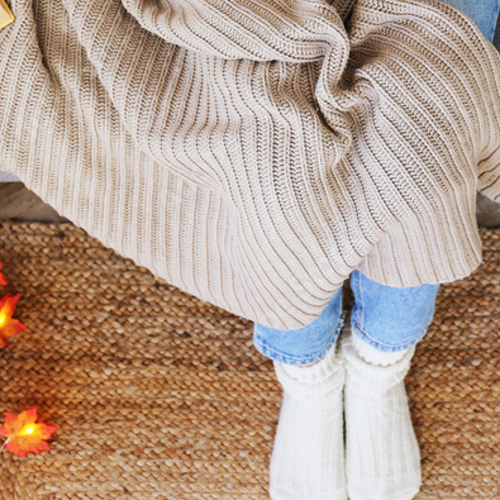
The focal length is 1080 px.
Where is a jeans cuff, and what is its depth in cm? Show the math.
Pixel: (300, 358)
Edges: (263, 356), (339, 336)
Size in the image = sqrt((339 - 263)^2 + (356 - 336)^2) = 79 px
Physical size ≈ 9.1 cm
Distance from the camera = focal length * physical size / size in the image = 1080 * 9.1 / 79 = 124.4 cm
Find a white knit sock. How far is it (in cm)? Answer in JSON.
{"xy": [310, 448], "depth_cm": 130.0}
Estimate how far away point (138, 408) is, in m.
1.395
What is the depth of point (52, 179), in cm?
108.5
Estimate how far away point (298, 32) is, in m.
0.990
